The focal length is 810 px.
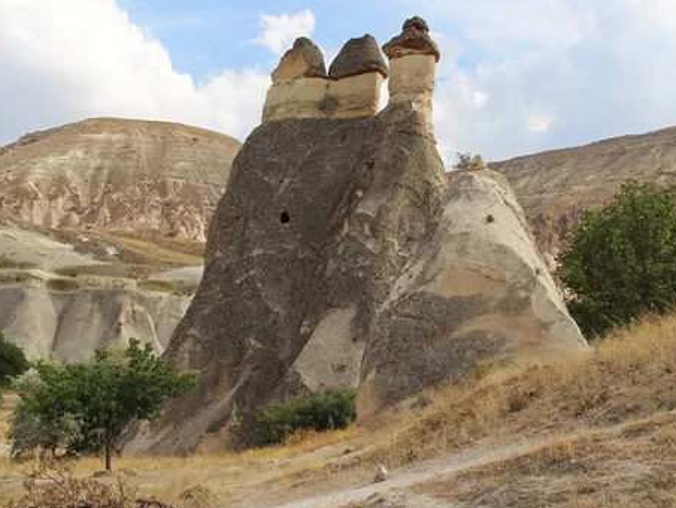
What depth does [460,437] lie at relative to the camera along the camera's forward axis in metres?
7.36

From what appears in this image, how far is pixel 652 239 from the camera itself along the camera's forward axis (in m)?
15.9

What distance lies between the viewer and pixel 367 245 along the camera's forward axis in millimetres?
16333

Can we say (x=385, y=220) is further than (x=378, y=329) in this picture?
Yes

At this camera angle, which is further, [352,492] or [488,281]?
[488,281]

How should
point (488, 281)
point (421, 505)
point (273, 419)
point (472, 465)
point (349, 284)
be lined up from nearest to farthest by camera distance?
point (421, 505)
point (472, 465)
point (488, 281)
point (273, 419)
point (349, 284)

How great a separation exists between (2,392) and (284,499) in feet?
107

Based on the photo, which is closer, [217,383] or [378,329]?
[378,329]

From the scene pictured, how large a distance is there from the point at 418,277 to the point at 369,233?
200 inches

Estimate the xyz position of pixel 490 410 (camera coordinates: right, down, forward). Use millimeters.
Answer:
(1435, 1469, 7624)

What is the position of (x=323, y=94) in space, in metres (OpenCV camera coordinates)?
(-0.37, -3.99, 20.29)

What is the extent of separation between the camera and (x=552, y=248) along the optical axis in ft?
171

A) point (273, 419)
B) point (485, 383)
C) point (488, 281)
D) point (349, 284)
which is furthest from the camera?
point (349, 284)

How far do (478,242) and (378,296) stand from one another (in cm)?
469

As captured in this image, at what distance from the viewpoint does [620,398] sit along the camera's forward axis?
20.6 feet

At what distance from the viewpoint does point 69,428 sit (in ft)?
50.5

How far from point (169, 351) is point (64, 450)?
9.65 feet

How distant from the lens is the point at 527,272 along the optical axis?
10871 mm

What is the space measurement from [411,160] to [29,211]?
208ft

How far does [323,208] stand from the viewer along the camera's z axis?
60.9 ft

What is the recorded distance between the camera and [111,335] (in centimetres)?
3964

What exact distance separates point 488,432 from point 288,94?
1464cm

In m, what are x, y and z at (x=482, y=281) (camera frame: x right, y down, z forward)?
(1.95, 0.37, 10.89)
